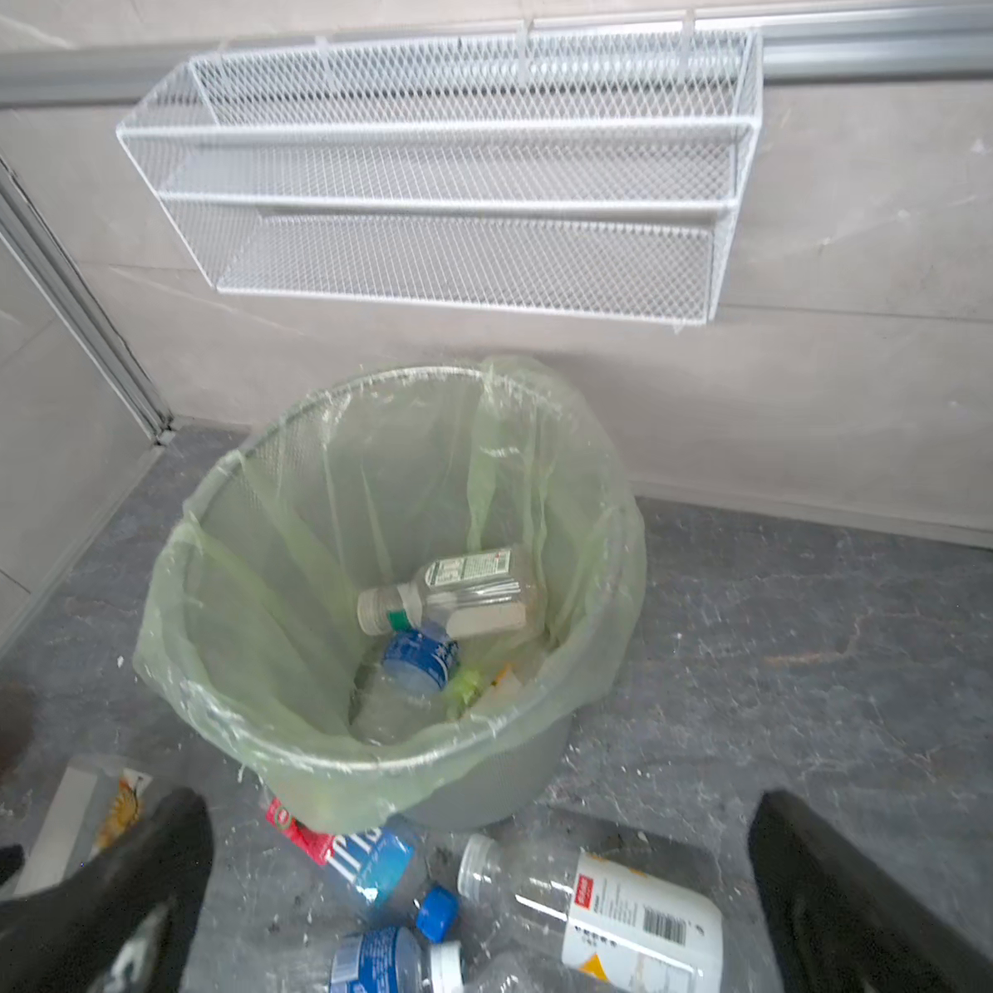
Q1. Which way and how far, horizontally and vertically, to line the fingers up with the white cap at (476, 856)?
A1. left: 1.2 cm and down: 33.3 cm

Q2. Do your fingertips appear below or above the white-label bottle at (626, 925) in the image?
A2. above

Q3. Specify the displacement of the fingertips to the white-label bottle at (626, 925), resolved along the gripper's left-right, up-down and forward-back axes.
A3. right: 9.0 cm, down: 32.2 cm and forward: 15.4 cm

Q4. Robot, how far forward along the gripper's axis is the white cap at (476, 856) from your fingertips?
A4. around 20.4 cm

